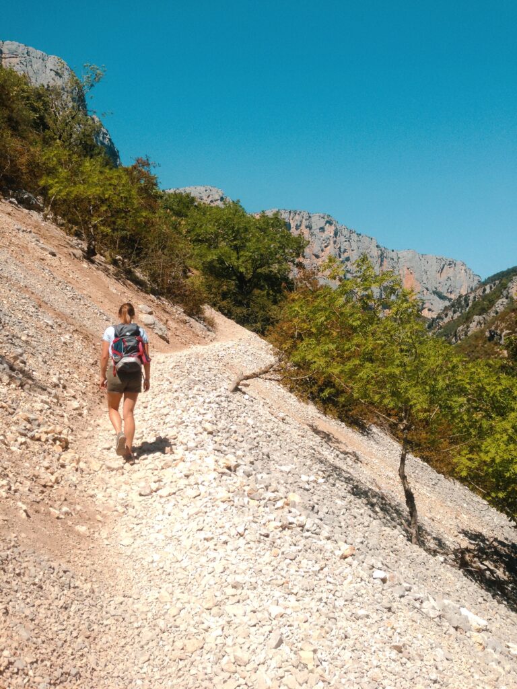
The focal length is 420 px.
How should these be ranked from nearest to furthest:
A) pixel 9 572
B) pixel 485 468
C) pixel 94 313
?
pixel 9 572 → pixel 485 468 → pixel 94 313

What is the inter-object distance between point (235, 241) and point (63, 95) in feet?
54.1

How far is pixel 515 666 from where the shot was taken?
545 centimetres

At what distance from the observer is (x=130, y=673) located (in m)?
3.92

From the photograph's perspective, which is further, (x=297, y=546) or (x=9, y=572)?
(x=297, y=546)

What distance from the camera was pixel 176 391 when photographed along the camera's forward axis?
373 inches

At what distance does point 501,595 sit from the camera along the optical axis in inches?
367

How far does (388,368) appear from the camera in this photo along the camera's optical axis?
8375mm

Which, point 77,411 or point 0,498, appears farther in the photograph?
point 77,411

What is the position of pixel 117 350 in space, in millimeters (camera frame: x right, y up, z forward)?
(-2235, -101, 6605)

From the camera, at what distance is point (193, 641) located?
14.2ft

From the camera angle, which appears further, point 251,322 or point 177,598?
point 251,322

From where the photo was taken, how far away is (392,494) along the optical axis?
11.7 m

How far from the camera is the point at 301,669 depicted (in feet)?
13.9

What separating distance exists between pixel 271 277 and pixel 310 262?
27.1ft

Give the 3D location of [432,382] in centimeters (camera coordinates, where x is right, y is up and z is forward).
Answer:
(350, -76, 838)

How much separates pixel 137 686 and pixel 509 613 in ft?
23.7

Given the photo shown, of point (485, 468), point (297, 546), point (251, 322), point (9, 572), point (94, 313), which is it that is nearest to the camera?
point (9, 572)

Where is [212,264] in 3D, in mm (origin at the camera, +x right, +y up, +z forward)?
(-3126, 5407, 28250)

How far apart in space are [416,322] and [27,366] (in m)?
7.92

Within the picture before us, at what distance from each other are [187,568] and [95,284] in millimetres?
12805

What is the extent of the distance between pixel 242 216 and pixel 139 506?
26358 millimetres

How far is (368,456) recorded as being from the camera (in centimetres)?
1409
